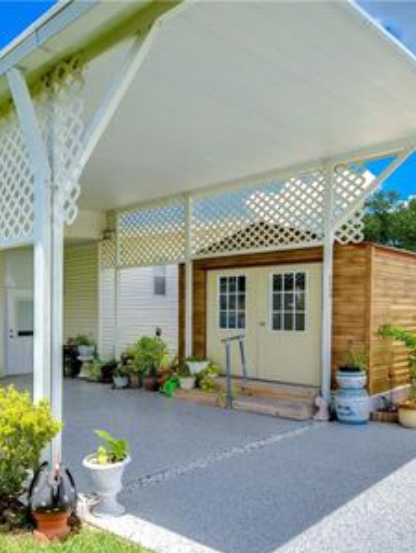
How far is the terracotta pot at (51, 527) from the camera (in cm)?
297.9
